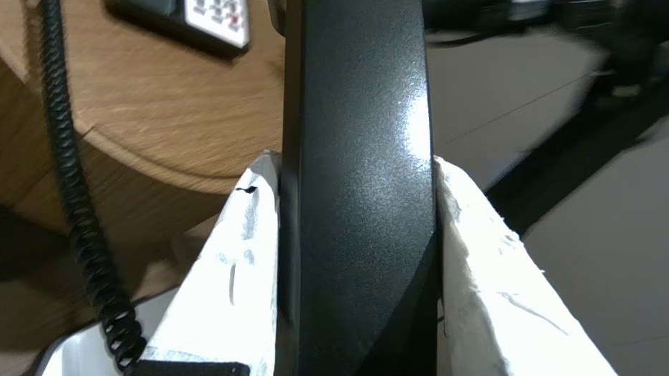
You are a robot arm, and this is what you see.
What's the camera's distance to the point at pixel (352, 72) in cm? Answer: 10.6 cm
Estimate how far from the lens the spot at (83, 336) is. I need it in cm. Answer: 58.8 cm
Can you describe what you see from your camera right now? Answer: A long, glossy black object fills the middle of my view, with white, wrinkled material on either side of it. Behind it on the left are a wooden surface with a rounded edge, part of a dark device with a keypad, and a coiled cord. On the right, a blurry dark structure stands over a pale tiled floor.
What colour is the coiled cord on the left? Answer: Black.
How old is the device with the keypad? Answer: I can't tell its age from the photo.
